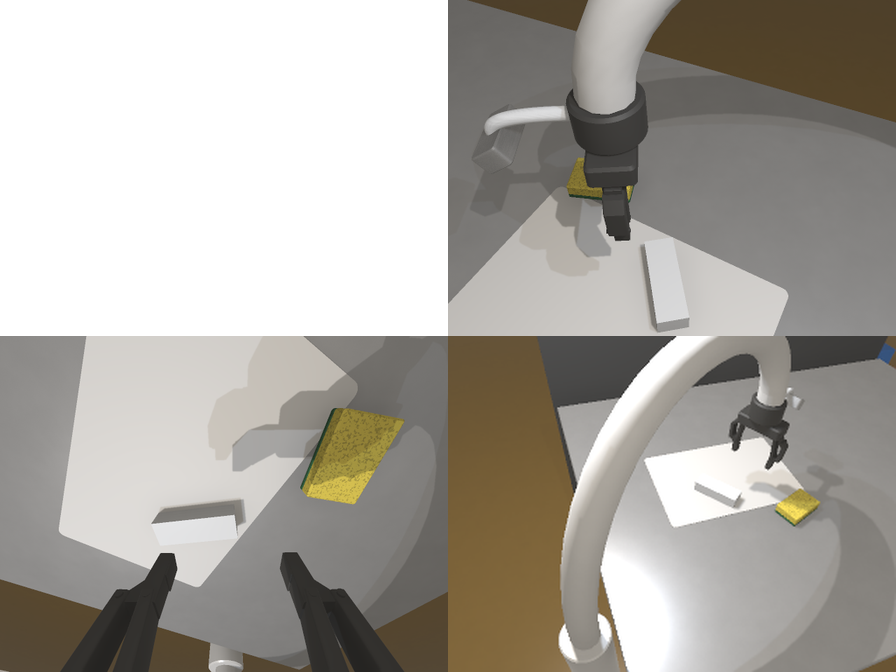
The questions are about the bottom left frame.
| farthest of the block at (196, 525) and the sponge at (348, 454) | the block |
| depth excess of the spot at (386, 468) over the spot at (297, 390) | 4 centimeters |
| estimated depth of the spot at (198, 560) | 29 centimeters |
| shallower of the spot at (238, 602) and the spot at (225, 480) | the spot at (225, 480) |
